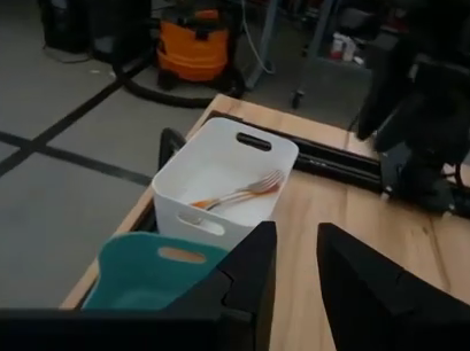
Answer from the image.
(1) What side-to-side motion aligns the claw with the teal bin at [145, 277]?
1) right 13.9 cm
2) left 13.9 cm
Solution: 2) left 13.9 cm
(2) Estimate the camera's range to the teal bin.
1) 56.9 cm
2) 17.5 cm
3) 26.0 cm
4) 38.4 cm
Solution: 4) 38.4 cm
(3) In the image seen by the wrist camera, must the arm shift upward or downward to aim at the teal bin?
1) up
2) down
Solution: 2) down
